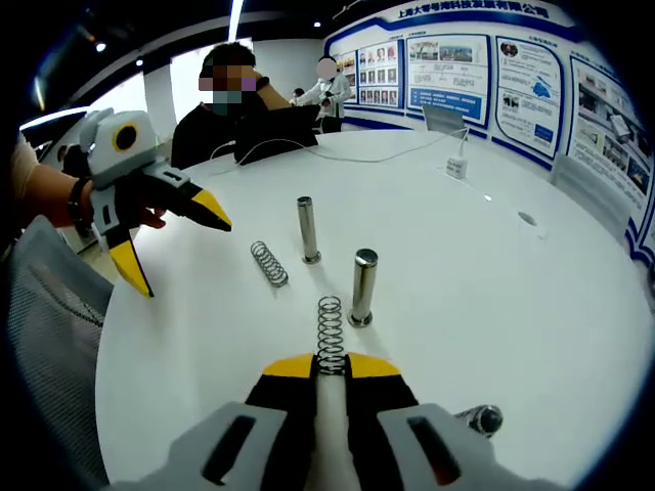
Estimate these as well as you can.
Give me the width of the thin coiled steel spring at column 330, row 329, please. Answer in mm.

17 millimetres

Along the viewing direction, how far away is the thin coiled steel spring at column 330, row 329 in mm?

138 millimetres

